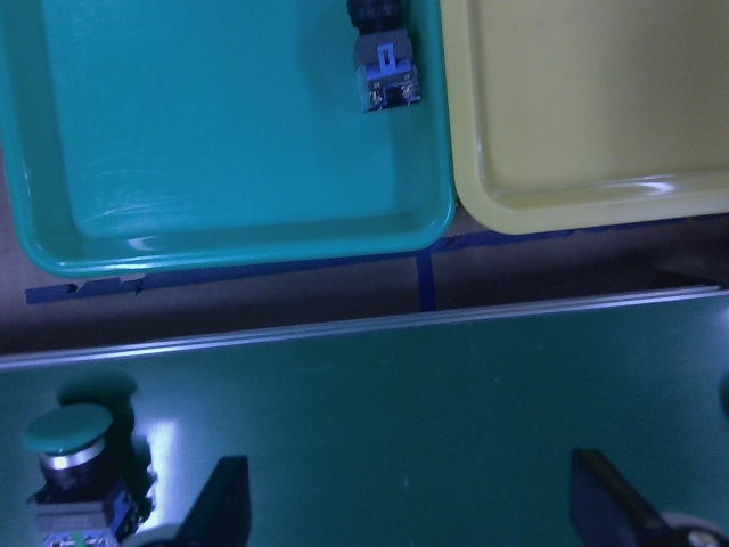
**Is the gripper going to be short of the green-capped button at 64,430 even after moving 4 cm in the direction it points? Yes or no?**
Yes

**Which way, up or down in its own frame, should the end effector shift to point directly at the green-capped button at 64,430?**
It's down.

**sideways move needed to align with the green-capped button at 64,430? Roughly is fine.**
About 16 cm to the left, I think.

